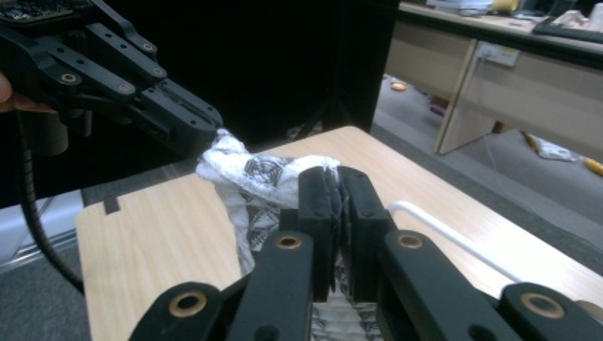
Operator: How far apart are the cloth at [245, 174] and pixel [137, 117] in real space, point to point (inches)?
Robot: 2.9
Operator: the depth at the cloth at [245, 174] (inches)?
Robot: 4.7
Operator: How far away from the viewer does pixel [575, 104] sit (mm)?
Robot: 1260
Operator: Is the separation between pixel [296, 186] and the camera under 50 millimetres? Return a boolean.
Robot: False
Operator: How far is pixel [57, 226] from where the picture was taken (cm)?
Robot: 120.1
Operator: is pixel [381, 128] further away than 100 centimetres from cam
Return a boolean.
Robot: True
